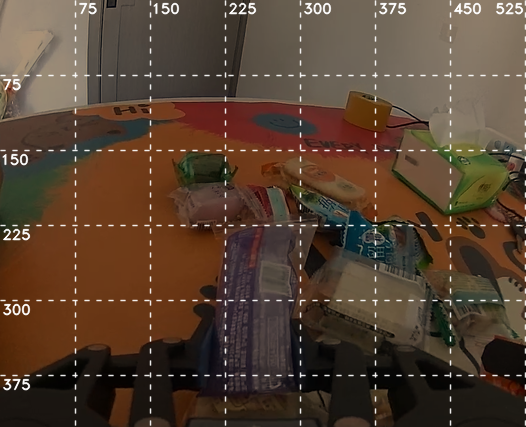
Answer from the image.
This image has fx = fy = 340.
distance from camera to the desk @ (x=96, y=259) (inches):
7.6
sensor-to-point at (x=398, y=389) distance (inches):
3.2
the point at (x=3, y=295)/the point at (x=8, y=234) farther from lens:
point at (x=8, y=234)
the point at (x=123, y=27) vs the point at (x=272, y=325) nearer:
point at (x=272, y=325)
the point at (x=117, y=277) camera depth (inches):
7.3
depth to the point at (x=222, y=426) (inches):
2.2
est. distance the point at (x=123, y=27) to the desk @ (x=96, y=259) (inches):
68.3
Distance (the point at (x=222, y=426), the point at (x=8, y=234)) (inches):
8.9
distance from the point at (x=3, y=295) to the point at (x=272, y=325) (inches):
6.2
